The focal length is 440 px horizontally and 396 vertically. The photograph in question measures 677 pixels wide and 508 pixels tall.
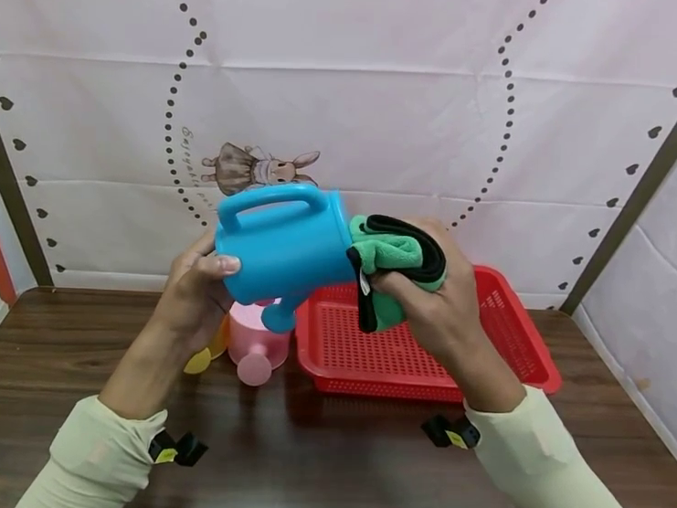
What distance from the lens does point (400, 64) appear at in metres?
0.573

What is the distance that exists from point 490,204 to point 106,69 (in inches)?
23.16

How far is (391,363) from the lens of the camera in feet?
2.359

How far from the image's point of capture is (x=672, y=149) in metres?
0.689

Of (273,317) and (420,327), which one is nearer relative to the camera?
(420,327)

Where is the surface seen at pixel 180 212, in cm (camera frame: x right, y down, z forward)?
(-25.0, -7.3, 67.5)

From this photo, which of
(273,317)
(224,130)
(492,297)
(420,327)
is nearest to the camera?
(420,327)

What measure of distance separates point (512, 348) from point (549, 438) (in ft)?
1.096

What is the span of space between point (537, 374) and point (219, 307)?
442mm

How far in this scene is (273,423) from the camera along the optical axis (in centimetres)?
62.3

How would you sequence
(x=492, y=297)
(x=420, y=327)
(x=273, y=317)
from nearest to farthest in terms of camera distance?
(x=420, y=327), (x=273, y=317), (x=492, y=297)

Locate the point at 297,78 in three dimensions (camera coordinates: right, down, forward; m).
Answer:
(-0.054, -0.253, 0.564)

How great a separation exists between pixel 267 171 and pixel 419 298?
14.54 inches

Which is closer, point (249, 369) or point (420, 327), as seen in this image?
point (420, 327)

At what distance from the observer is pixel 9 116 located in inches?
20.85

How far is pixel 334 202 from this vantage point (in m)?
0.380

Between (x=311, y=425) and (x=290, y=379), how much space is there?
78 mm

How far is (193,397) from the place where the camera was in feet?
2.013

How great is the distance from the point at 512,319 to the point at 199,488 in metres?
0.506

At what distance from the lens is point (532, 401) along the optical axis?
0.393 meters

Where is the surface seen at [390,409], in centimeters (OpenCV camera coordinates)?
(7.0, 24.4, 65.8)

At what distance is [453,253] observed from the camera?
0.373 m
